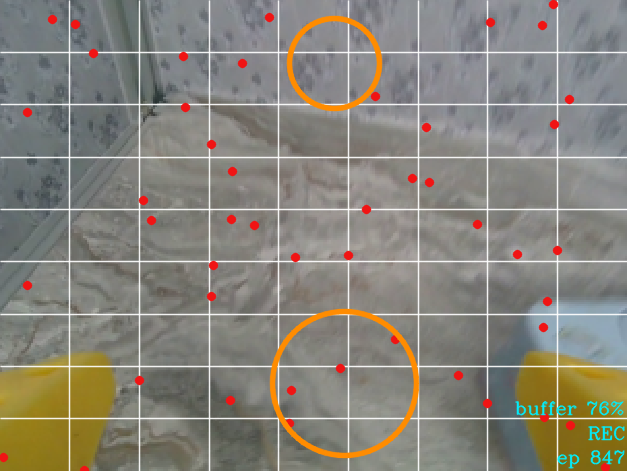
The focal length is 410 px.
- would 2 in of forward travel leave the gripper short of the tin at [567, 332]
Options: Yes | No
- Yes
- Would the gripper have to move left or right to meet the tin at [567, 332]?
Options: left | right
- right
